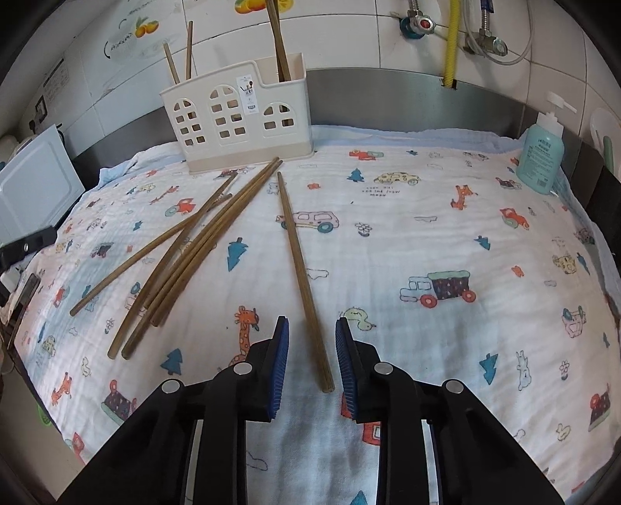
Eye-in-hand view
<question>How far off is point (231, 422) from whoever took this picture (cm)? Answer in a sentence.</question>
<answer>Its depth is about 5.1 centimetres.</answer>
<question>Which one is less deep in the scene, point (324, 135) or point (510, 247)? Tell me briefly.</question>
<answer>Point (510, 247), by the look of it.</answer>
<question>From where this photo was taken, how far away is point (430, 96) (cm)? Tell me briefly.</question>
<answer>Roughly 29.4 centimetres from the viewpoint.</answer>
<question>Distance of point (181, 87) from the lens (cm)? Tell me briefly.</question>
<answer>Roughly 20.5 centimetres.</answer>
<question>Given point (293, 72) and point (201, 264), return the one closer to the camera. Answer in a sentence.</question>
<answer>The nearer one is point (201, 264).</answer>
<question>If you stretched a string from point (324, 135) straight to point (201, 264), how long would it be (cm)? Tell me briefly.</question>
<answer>Roughly 27.9 centimetres.</answer>
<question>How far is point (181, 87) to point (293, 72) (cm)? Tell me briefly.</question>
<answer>About 14.4 centimetres apart.</answer>
